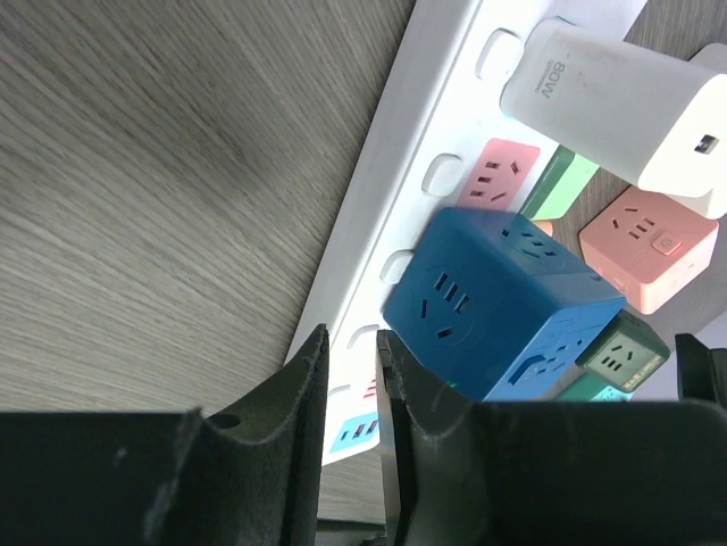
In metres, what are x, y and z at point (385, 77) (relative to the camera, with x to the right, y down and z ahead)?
(0.008, -0.071, 0.160)

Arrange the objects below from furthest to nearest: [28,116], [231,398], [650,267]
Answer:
[650,267] > [231,398] > [28,116]

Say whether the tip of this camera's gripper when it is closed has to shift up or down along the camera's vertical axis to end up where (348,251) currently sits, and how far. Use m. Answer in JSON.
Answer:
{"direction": "up", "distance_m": 0.028}

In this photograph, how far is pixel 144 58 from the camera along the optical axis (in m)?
0.120

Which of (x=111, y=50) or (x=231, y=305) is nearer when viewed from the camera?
(x=111, y=50)

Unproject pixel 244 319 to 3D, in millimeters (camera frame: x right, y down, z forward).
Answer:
(-55, 20, 203)

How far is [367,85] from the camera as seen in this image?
159mm

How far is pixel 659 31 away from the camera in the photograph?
0.219 metres

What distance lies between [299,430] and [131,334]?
14.1 cm

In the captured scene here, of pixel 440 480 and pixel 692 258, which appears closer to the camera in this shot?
pixel 440 480

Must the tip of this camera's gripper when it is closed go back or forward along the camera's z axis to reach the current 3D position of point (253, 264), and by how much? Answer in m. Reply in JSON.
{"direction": "forward", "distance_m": 0.036}

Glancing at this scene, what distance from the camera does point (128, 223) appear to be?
14.7 centimetres

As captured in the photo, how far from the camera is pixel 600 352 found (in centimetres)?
38.5

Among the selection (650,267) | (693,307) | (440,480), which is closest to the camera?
(440,480)

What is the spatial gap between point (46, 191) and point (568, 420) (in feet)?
0.484

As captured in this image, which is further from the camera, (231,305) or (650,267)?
(650,267)

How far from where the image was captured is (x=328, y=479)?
1.231 feet

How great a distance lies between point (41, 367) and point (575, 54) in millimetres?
211

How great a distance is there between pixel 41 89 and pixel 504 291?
14.4 cm

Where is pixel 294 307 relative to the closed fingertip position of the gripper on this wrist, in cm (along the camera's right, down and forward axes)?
(-3.0, -0.3, 6.6)

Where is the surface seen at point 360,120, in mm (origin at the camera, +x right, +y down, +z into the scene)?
(-1, -58, 166)

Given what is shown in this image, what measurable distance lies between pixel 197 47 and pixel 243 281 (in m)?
0.093

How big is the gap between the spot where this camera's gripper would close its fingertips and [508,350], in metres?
0.052

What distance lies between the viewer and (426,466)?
0.049 metres

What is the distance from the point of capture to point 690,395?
0.396m

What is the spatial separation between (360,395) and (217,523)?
0.207m

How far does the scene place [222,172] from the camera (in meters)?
0.152
